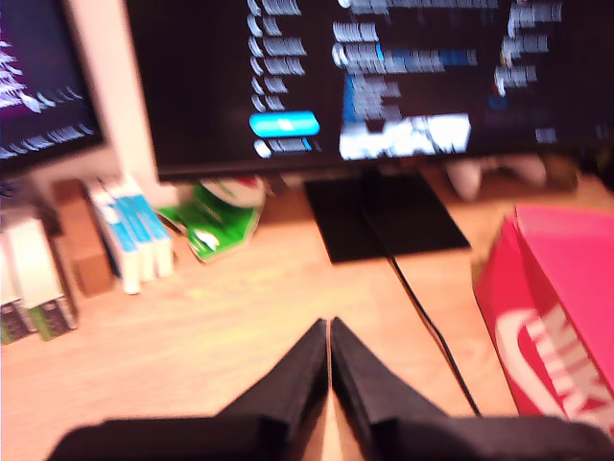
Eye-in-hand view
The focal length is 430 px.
1. Point to the green packet.
<216, 223>
2. At which pixel can you see the shoebox, and how far away, in meters?
<556, 307>, 0.353m
3. Give the pixel coordinates of the black stand.
<389, 216>
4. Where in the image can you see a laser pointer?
not in this picture
